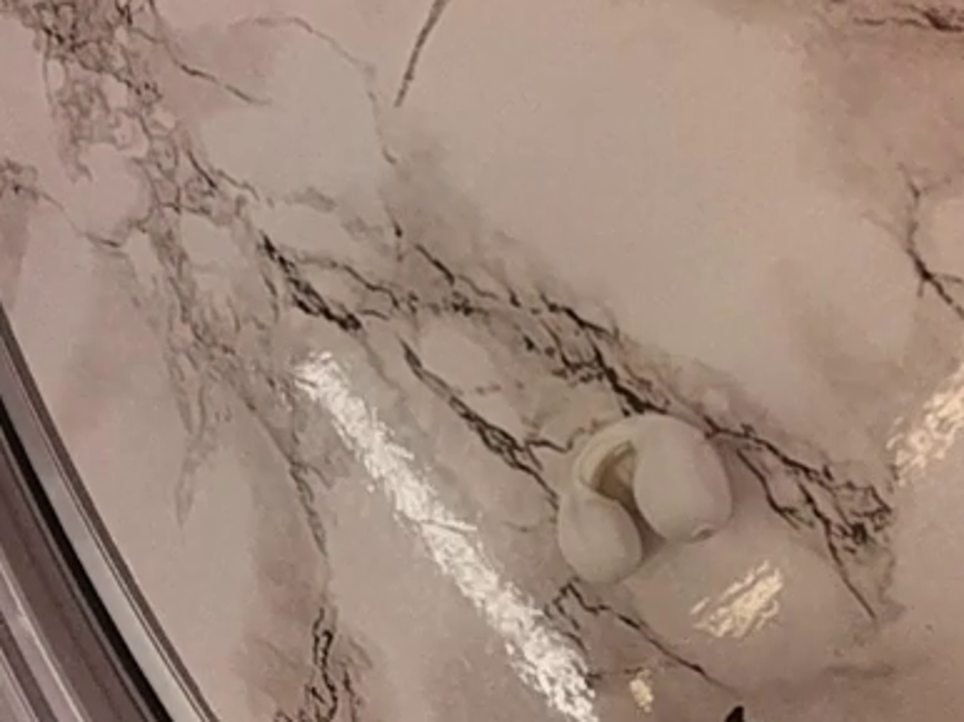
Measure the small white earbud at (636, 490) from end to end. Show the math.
Real size ≈ 2.8 cm
Edges: (557, 529), (716, 452)
Size in pixels = √((716 - 557)² + (529 - 452)²) = 177 px
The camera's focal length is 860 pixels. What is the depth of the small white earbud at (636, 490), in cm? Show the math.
Distance = focal length · real size / size in pixels = 860 · 2.8 / 177 = 13.6 cm
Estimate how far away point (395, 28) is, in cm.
16.3
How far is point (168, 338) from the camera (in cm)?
17.1
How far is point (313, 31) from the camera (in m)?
0.170
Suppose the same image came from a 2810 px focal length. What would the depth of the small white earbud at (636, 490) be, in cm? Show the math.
Distance = focal length · real size / size in pixels = 2810 · 2.8 / 177 = 44.5 cm
